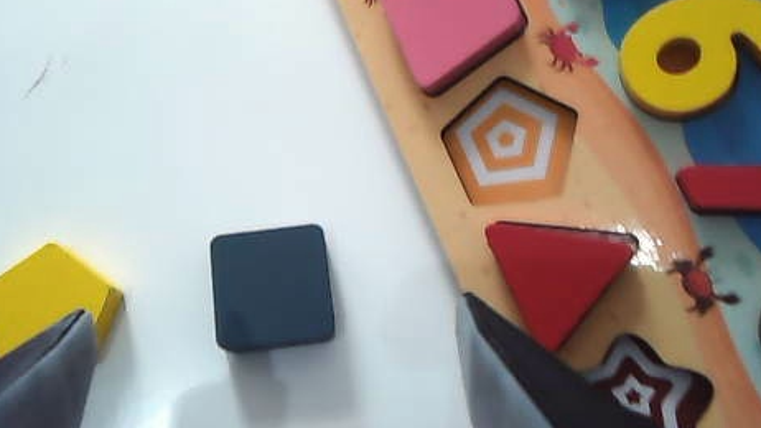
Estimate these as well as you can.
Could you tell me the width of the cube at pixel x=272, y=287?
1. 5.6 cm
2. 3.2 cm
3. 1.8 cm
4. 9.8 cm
2

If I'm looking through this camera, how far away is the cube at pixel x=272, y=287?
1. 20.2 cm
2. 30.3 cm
1

